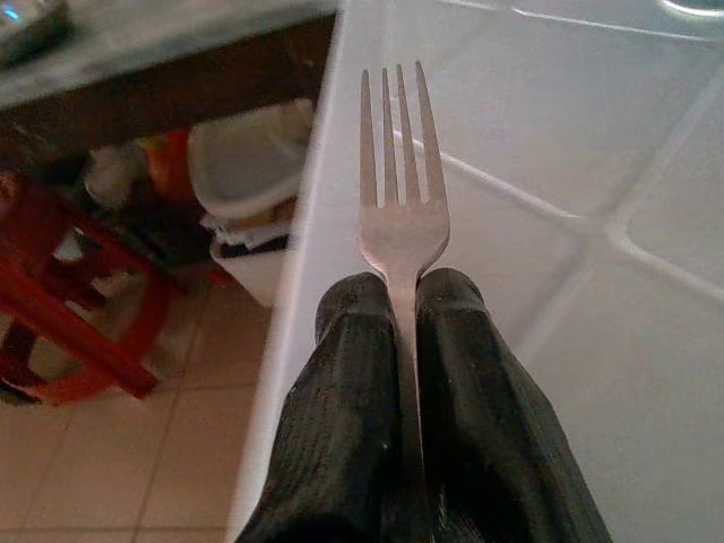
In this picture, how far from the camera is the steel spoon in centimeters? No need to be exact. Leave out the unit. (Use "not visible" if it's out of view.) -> not visible
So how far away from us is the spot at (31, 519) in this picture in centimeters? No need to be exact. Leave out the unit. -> 92
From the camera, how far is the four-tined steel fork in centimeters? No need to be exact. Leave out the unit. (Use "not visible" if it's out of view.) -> 11
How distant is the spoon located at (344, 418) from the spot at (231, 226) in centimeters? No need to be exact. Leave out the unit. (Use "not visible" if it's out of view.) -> not visible
